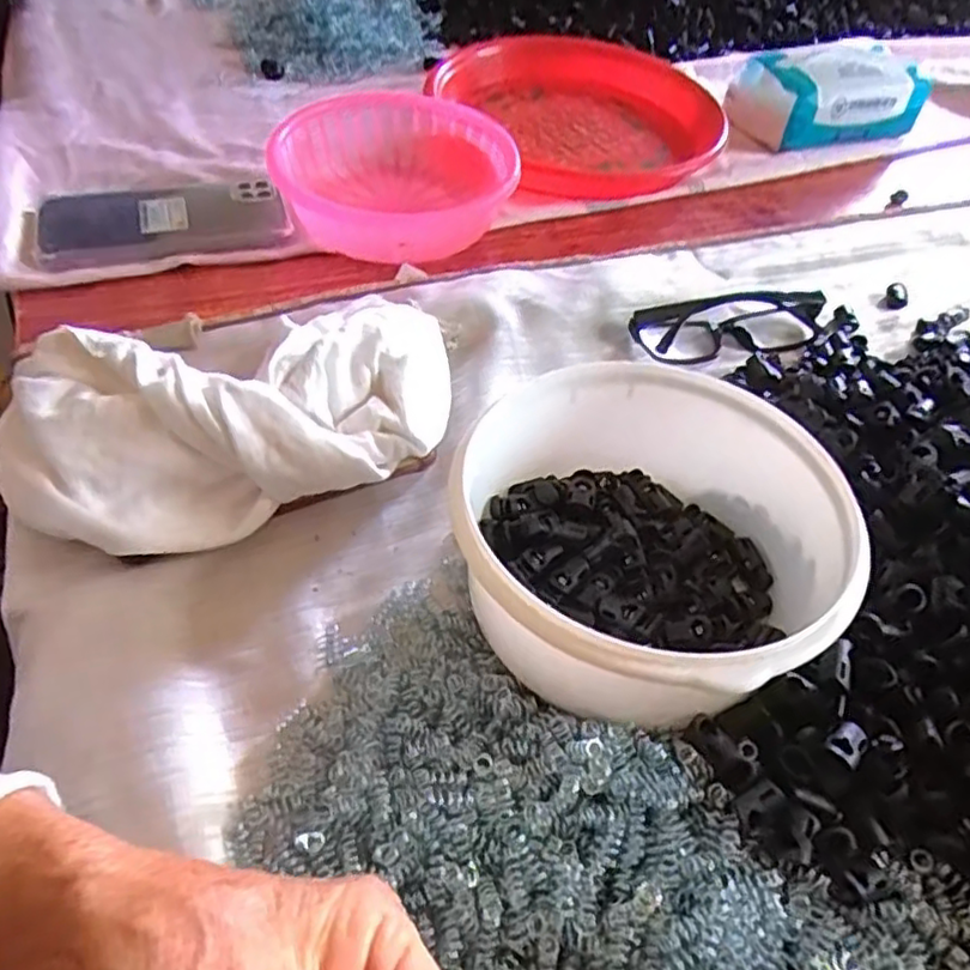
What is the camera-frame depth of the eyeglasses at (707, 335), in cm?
48.5
